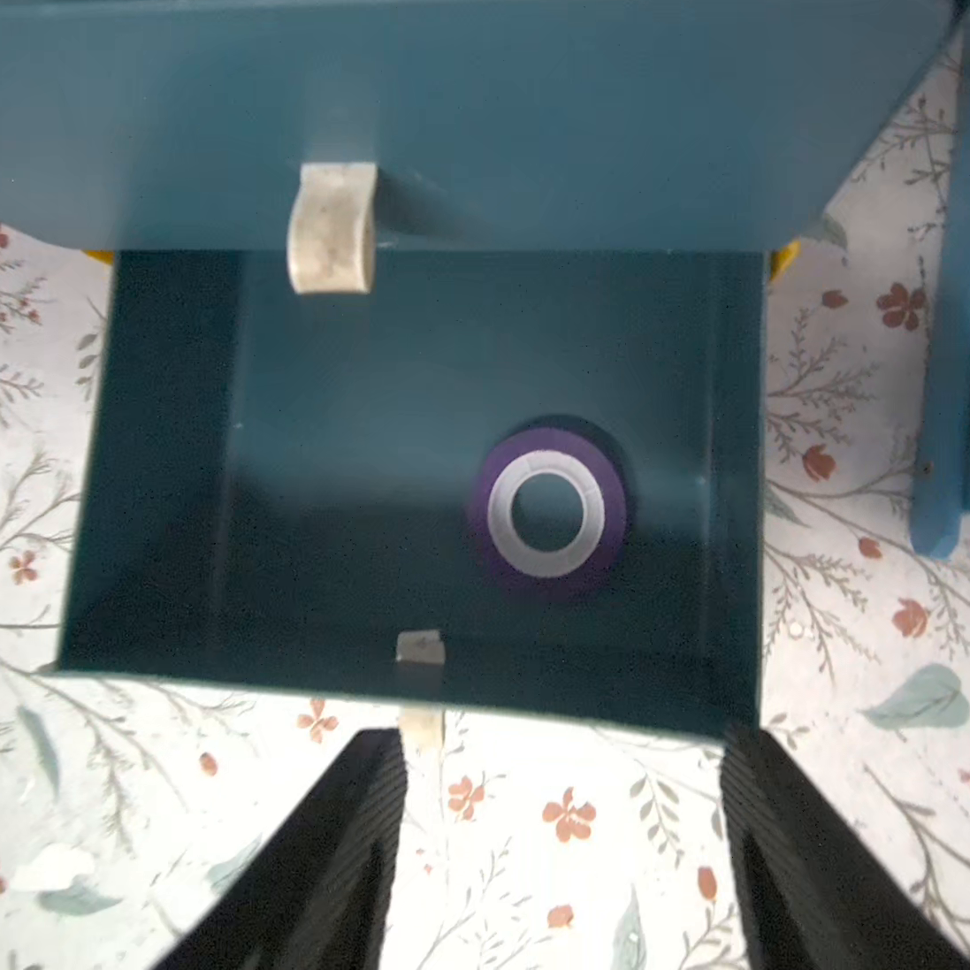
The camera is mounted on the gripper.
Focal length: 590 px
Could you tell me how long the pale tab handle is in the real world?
0.9 in
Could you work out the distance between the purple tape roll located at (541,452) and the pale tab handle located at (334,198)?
4.5 in
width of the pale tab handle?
0.6 in
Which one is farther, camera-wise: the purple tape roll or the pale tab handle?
the purple tape roll
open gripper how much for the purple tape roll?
2.2 in
